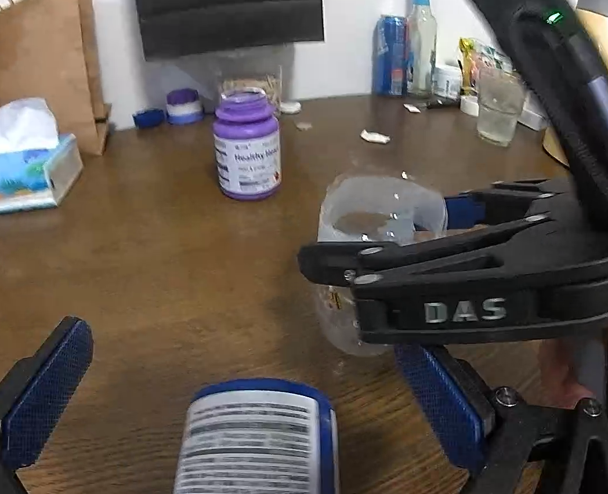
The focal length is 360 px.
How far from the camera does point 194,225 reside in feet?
1.01

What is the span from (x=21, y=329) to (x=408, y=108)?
2.109ft

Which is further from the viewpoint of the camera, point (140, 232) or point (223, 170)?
point (223, 170)

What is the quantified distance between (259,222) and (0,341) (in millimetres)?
241

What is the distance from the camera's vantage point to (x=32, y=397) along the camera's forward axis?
0.206 ft

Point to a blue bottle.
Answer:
(256, 473)

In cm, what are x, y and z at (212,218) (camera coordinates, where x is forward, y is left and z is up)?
(31.9, 8.4, 2.6)

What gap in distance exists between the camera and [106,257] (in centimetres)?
26.9

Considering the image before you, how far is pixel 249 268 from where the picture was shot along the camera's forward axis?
0.883ft

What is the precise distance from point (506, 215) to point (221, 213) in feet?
0.81

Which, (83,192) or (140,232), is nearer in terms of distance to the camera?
(140,232)

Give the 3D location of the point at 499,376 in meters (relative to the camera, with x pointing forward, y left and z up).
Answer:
(0.194, -0.128, -0.083)

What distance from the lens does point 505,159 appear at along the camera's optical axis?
44.7 cm

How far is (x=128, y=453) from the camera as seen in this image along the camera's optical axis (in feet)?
0.49

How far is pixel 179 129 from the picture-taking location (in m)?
0.51

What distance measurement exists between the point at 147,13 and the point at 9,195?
288mm

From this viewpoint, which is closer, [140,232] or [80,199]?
[140,232]

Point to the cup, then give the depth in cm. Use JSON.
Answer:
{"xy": [377, 218], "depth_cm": 18.2}

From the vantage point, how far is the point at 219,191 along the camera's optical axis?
359 mm
